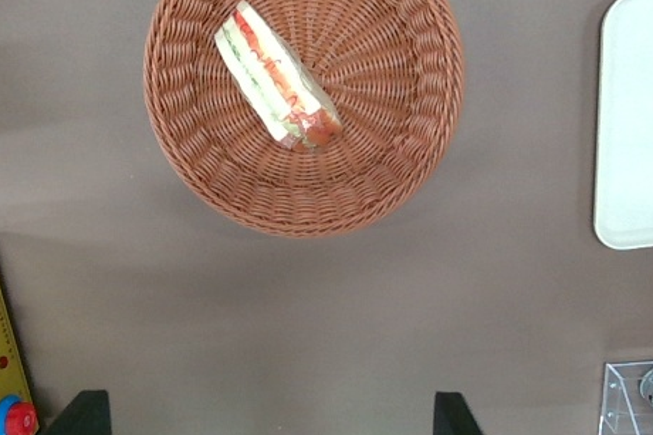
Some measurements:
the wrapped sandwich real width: 5.5 cm
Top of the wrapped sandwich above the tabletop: 13.3 cm
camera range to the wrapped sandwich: 44.2 cm
